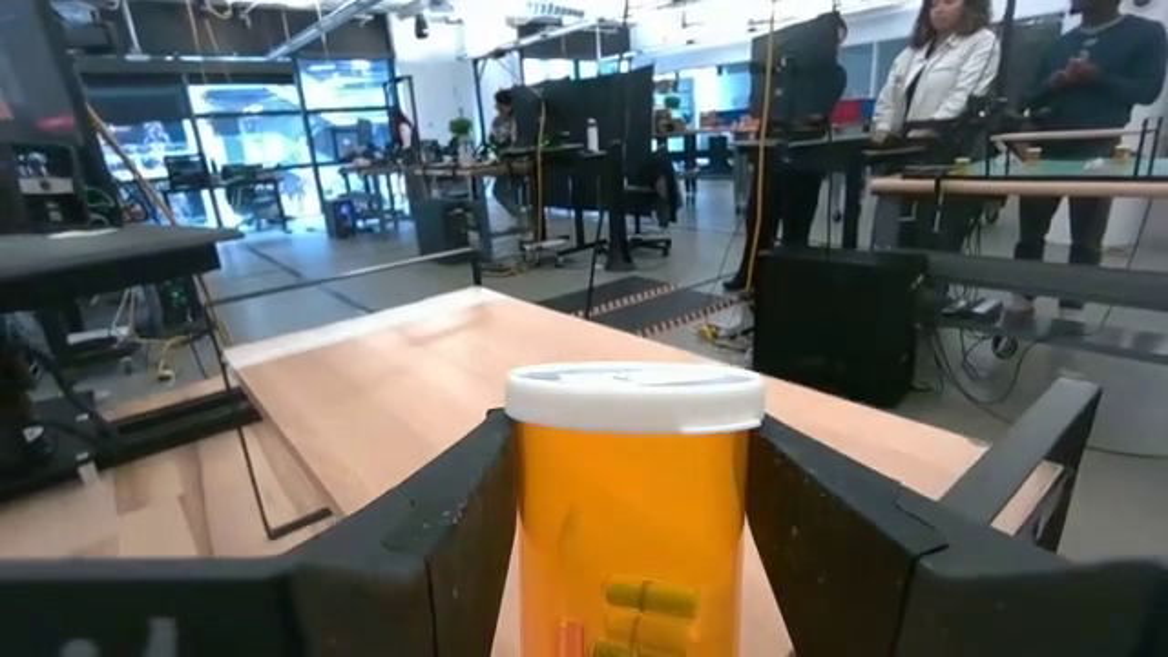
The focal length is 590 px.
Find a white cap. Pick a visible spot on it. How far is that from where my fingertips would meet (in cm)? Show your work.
Where the fingertips would meet: at (638, 431), depth ≈ 10.9 cm
White cap: at (623, 398), depth ≈ 8.7 cm
Forward = object depth − fingertip depth = 8.7 − 10.9 = -2.2 cm
Right of the fingertips ≈ -0.4 cm
Down from the fingertips ≈ -0.9 cm
Straight-line distance = √(forward² + right² + down²) = √((-2.2)² + (-0.4)² + (-0.9)²) = 2.4 cm
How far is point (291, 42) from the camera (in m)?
5.051
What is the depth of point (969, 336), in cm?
255.5
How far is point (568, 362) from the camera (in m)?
0.333
